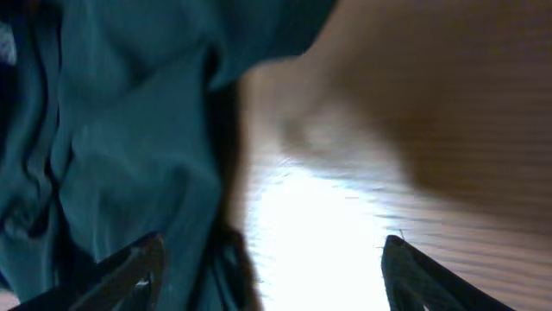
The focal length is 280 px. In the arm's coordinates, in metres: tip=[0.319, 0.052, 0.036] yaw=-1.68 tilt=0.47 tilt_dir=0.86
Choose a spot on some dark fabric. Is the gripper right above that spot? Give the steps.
Dark fabric: at (109, 172)
Where the gripper would land: (311, 209)
Gap right in the image ~ -0.124 m
Gap up in the image ~ 0.011 m
Image right, in the arm's axes = (cos(yaw), sin(yaw)) = (cos(-1.68), sin(-1.68)) = (-0.109, -0.994)
Image up, in the arm's axes = (-sin(yaw), cos(yaw)) = (0.994, -0.109)
Move = gap right * image right + gap up * image up = -0.124 * (-0.109, -0.994) + 0.011 * (0.994, -0.109) = (0.024, 0.122) m
Target = tip + move = (0.319, 0.052) + (0.024, 0.122) = (0.343, 0.174) m
Distance to move = sqrt(0.024**2 + 0.122**2) = 0.124 m
Lined up (within 0.02 m)? 0.124 >= 0.02, so no
